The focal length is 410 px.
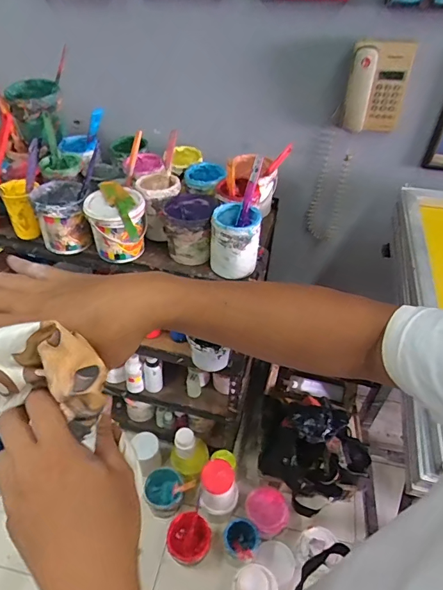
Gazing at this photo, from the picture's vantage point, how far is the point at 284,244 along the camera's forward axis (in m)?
1.22

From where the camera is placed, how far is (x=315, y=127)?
97.5 cm

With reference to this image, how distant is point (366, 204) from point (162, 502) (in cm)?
109.0

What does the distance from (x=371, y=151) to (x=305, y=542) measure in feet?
3.54

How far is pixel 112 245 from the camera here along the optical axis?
0.89 m

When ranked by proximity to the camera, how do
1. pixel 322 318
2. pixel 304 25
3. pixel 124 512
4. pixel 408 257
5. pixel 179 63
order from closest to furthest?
pixel 124 512 → pixel 322 318 → pixel 304 25 → pixel 408 257 → pixel 179 63

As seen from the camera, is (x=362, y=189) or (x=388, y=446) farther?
(x=388, y=446)

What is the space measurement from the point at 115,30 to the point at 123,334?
42.55 inches

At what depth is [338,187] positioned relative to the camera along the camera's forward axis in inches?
41.68

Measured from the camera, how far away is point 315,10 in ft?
2.35

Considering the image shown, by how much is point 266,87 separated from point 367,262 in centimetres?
53.0

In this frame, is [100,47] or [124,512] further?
[100,47]

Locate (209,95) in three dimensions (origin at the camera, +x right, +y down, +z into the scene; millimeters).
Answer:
(-33, -560, 1149)

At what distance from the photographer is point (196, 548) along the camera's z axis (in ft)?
4.02

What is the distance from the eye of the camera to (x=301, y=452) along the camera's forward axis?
1.21m

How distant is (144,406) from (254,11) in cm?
116.1

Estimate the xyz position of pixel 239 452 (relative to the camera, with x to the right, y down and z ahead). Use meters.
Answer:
(0.065, 0.576, 1.500)

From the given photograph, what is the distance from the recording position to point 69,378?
0.26 m

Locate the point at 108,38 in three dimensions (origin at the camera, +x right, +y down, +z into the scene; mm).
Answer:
(-304, -691, 1102)

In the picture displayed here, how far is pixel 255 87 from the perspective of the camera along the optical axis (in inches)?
40.28

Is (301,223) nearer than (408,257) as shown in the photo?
No

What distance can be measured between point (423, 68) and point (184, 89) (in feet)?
2.17

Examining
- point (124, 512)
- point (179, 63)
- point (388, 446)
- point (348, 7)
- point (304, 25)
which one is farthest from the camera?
point (388, 446)
